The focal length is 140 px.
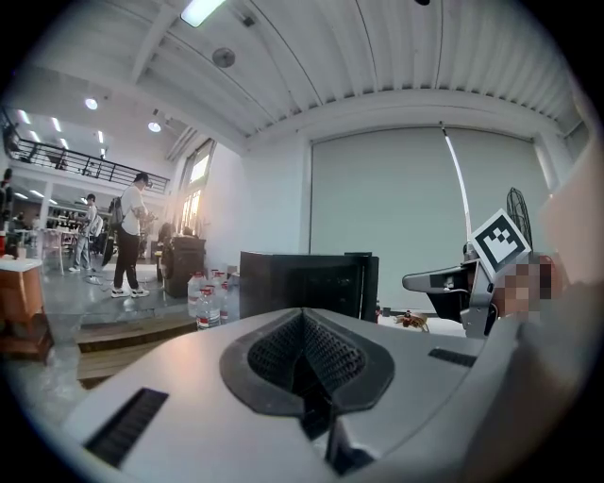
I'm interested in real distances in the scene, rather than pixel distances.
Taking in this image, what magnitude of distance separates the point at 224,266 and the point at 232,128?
2362mm

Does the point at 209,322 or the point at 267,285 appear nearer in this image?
the point at 267,285

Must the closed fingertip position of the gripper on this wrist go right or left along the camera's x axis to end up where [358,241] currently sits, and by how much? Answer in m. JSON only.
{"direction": "right", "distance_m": 0.638}

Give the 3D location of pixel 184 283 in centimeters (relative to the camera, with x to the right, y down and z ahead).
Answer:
(-176.9, 68.3, 176.6)

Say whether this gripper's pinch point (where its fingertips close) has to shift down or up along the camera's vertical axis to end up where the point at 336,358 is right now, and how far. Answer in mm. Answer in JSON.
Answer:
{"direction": "down", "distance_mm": 18}

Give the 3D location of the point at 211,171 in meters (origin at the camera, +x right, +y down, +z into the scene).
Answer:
(-2.083, -1.581, 2.845)

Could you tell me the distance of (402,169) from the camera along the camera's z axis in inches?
53.77

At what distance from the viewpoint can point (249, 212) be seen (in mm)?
2045

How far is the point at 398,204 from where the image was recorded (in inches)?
54.04

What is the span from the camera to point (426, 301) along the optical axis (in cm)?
114.8

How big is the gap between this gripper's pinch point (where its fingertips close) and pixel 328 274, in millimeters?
493

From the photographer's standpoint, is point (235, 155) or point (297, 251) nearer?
point (297, 251)

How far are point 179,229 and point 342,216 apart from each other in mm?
5335

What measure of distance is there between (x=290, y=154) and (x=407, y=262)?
1996 millimetres

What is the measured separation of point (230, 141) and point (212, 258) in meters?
2.101

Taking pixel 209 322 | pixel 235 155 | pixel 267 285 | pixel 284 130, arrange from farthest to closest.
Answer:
pixel 235 155
pixel 284 130
pixel 209 322
pixel 267 285

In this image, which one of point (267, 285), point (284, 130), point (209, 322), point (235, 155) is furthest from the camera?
point (235, 155)

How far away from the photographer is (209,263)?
2.473m

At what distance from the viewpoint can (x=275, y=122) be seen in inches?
75.23

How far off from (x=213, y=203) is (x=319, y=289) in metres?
2.876

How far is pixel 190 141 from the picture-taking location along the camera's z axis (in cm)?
389.3

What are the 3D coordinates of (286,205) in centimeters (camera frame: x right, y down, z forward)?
(-18.3, -42.1, 175.4)

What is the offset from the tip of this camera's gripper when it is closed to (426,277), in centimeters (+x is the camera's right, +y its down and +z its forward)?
(17.3, 0.3, 5.4)

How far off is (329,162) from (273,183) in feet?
2.725

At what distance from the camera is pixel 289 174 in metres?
1.793

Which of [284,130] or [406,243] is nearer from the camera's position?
[406,243]

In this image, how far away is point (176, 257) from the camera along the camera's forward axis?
1660 mm
